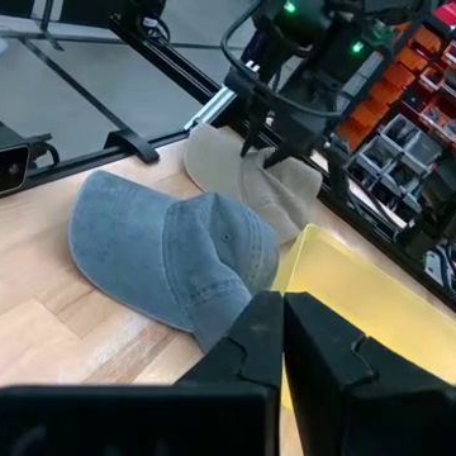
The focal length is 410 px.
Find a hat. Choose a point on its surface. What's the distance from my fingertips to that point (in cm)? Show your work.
Where the fingertips would meet: at (281, 299), depth ≈ 10.9 cm
Hat: at (215, 162), depth ≈ 51.0 cm
Ahead = object depth - fingertip depth = 51.0 - 10.9 = 40.1 cm
Right of the fingertips ≈ -4.2 cm
Down from the fingertips ≈ -10.1 cm
Distance = √(ahead² + right² + down²) = √(40.1² + (-4.2)² + (-10.1)²) = 41.6 cm
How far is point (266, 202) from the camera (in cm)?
48.2
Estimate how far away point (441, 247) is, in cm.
63.2
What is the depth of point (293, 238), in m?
0.483
